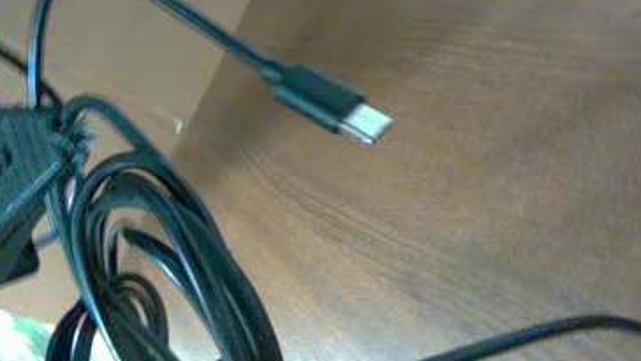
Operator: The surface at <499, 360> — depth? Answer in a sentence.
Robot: The camera is 328mm from the surface at <499, 360>.
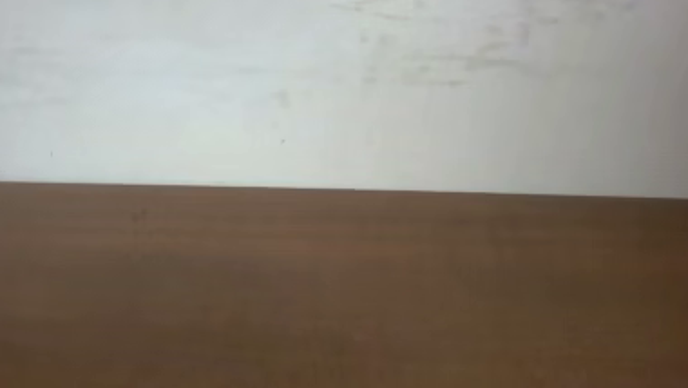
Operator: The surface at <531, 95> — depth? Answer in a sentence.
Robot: The camera is 591mm from the surface at <531, 95>.
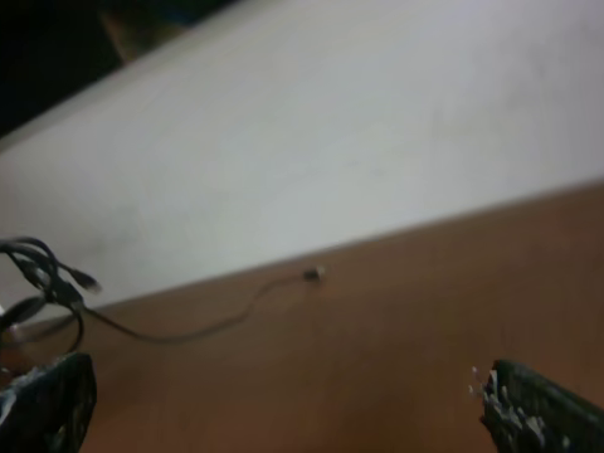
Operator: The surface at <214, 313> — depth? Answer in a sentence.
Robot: The camera is 627mm from the surface at <214, 313>.
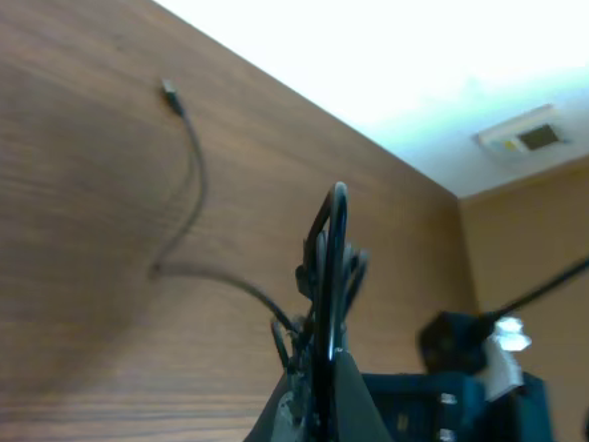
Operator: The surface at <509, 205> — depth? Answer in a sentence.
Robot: The camera is 879mm from the surface at <509, 205>.
